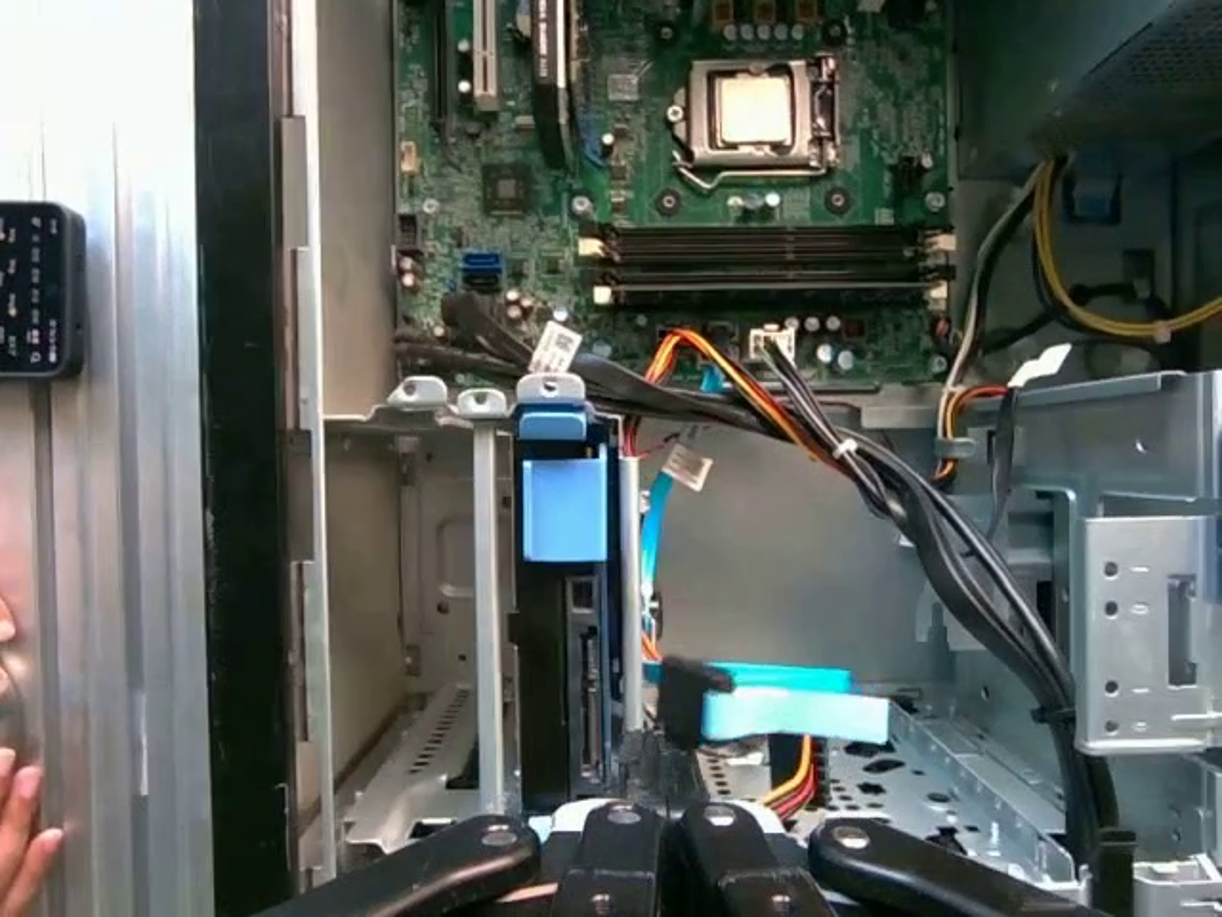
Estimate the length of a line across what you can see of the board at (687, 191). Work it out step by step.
Real span ≈ 24.3 cm
Edges: (398, 191), (949, 191)
Span in the image = 949 − 398 = 551 px
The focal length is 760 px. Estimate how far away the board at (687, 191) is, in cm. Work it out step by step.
Distance from the camera = focal length × real span ÷ span in the image = 760 × 24.3 ÷ 551 = 33.5 cm
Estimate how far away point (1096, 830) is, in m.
0.187
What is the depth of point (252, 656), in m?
0.176
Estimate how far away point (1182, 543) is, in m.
0.189
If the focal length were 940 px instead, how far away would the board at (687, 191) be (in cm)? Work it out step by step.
Distance from the camera = focal length × real span ÷ span in the image = 940 × 24.3 ÷ 551 = 41.5 cm
